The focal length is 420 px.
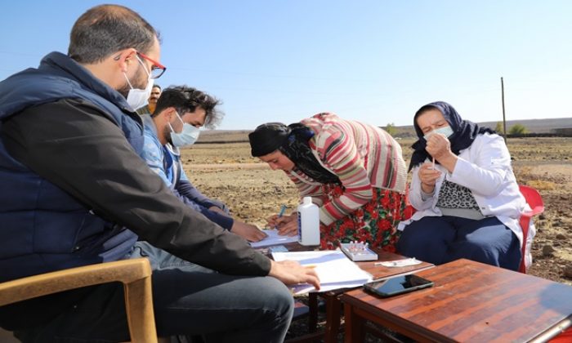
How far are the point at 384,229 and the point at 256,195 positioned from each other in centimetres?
764

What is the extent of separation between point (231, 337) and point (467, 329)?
2.64ft

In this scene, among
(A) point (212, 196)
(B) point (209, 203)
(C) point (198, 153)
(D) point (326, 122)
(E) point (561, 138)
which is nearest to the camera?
(D) point (326, 122)

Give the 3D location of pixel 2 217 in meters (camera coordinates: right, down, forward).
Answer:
(-0.86, 0.14, 1.26)

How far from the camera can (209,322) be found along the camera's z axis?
1.42 metres

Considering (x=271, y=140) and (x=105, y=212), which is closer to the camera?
(x=105, y=212)

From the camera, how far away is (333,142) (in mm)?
2645

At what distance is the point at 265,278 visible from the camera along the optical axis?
151 cm

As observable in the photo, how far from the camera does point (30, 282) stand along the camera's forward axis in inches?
43.8

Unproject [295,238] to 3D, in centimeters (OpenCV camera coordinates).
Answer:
(6, 45, 282)

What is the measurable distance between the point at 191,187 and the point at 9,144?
7.28 feet

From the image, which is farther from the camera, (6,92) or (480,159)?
(480,159)

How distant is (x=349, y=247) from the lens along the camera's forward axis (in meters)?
2.35

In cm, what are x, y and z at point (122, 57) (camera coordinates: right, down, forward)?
(-67, -47, 169)

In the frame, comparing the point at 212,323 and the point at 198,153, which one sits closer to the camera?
the point at 212,323

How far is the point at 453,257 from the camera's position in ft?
8.51

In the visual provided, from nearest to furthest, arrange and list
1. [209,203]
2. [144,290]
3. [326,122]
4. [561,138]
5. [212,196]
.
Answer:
[144,290], [326,122], [209,203], [212,196], [561,138]

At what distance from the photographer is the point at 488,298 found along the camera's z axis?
1.59 m

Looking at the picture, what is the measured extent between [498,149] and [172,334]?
7.95ft

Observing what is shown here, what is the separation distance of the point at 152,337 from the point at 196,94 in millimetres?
2200

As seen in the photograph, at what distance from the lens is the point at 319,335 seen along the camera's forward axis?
2.44 meters

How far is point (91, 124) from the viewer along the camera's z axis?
1284 mm

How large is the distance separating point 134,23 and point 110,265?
103 cm
